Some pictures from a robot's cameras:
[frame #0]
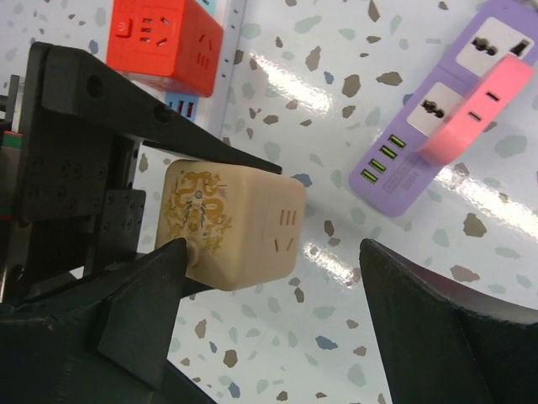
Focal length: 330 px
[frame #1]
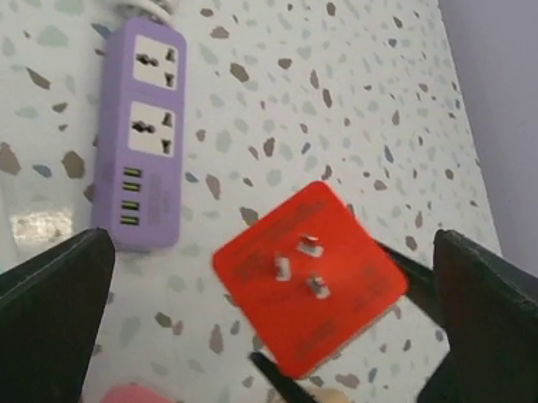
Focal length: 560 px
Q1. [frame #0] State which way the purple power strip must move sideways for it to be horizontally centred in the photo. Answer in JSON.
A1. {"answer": "left"}

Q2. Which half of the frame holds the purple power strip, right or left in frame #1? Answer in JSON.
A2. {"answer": "left"}

